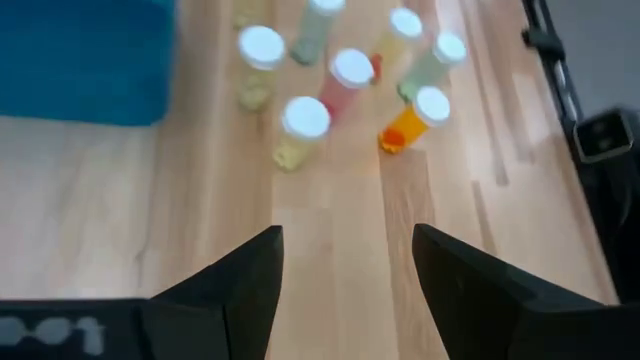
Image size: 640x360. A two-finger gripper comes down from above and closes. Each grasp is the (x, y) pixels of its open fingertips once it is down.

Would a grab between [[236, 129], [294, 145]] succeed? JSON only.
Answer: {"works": false, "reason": "finger_hits_object"}

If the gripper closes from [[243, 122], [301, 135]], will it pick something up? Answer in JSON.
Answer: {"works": false, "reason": "finger_hits_object"}

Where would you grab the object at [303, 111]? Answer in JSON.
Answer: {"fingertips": [[262, 121], [328, 156]]}

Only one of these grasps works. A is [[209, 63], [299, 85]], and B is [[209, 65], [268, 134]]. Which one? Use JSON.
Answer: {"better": "A", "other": "slips"}

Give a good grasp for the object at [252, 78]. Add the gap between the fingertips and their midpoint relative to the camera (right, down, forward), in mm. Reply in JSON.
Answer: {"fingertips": [[219, 66], [290, 85]], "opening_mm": 49, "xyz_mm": [-46, -74, 223]}

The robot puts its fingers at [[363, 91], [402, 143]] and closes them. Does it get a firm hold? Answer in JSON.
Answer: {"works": false, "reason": "slips"}

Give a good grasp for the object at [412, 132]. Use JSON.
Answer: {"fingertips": [[389, 102], [432, 149]]}

